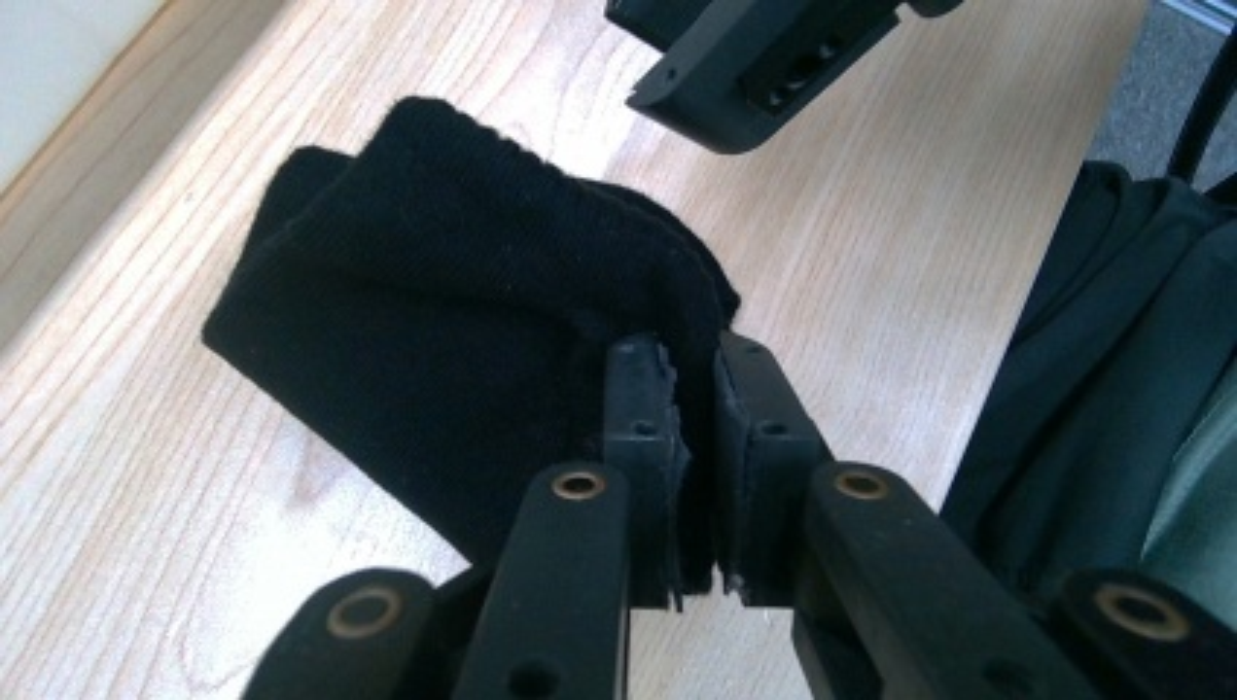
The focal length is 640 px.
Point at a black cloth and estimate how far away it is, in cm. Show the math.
Location: (447, 272)
Opposite edges: (424, 518), (583, 181)
Size in the image = √((583 − 424)² + (518 − 181)²) = 373 px
True size ≈ 5.6 cm
Depth = focal length × true size ÷ size in the image = 640 × 5.6 ÷ 373 = 9.6 cm
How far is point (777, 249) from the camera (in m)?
0.157
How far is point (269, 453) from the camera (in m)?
0.140
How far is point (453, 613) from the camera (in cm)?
6.0
